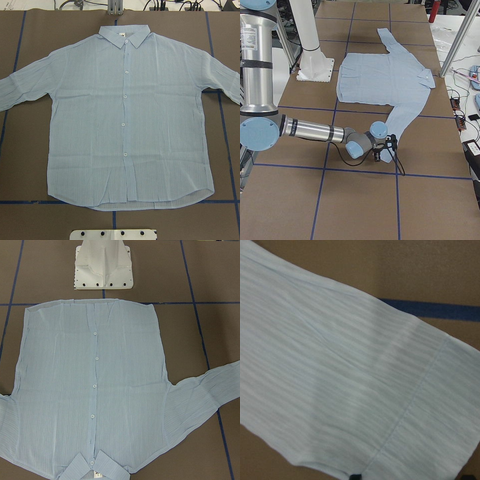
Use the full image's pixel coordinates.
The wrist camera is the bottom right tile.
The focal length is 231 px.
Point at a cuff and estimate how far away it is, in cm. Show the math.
Pixel: (446, 404)
Endpoints: (408, 407), (475, 448)
Apparent span = sqrt((475 - 408)^2 + (448 - 407)^2) = 79 px
True span: about 4.9 cm
Distance from the camera = focal length * true span / apparent span = 231 * 4.9 / 79 = 14.3 cm
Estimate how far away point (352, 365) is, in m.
0.154
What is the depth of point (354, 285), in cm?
15.6
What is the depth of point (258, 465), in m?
0.160
